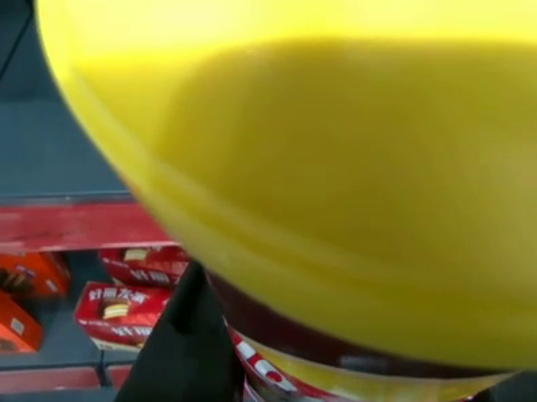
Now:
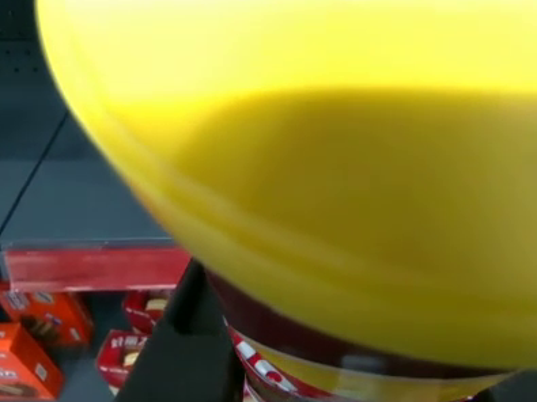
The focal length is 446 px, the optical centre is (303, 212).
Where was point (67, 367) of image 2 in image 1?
[45, 319]
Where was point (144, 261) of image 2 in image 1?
[113, 217]
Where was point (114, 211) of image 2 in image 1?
[75, 160]
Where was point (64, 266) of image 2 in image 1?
[22, 225]
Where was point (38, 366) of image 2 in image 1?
[14, 320]
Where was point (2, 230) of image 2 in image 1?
out of view
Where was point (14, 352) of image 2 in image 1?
out of view
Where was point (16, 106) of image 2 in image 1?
out of view
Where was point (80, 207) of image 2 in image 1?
[36, 156]
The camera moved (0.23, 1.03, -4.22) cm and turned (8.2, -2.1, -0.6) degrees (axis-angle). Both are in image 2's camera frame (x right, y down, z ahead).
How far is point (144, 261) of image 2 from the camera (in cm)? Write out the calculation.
In image 1: (113, 217)
Lens distortion: small
Corrected for the turn = (113, 217) rotated by (-8.2, 2.1, 0.6) degrees = (130, 279)
Shift in y = 279 - 261 = 18 px
Pixels from centre = 279 - 212 = 67 px
Depth = (focal length · move down - pixels from centre · move ahead) / shift = (446 · 1.03 - 67 · (-4.22)) / 18 = (459.38 - (-282.74)) / 18 = 742.12 / 18 = 41.2 cm
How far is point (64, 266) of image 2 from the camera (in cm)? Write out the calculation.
In image 1: (22, 225)
Lens distortion: small
Corrected for the turn = (22, 225) rotated by (-8.2, 2.1, 0.6) degrees = (40, 286)
Shift in x = 40 - 64 = -24 px
Pixels from centre = 40 - 303 = -263 px
Depth = (focal length · move right - pixels from centre · move ahead) / shift = (446 · 0.23 - (-263) · (-4.22)) / (-24) = (102.58 - 1109.86) / (-24) = -1007.28 / (-24) = 42.0 cm
